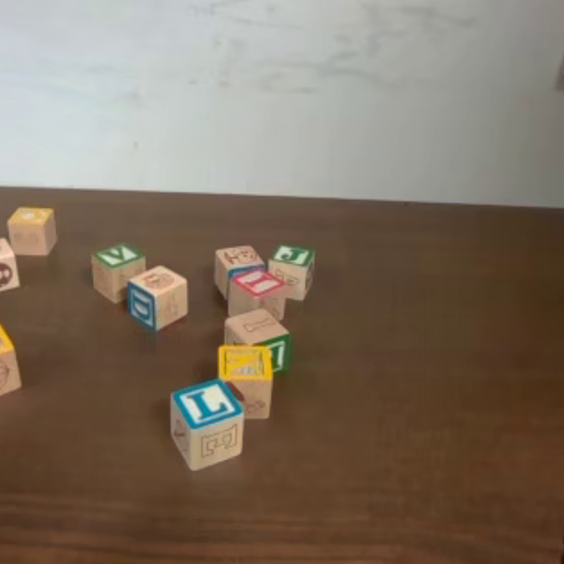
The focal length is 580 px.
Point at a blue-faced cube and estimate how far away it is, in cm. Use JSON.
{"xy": [157, 288], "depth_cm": 40.1}
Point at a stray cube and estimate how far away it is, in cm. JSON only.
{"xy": [207, 423], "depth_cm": 29.3}
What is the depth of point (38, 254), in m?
0.494
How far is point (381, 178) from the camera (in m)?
0.620
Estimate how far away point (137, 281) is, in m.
0.406
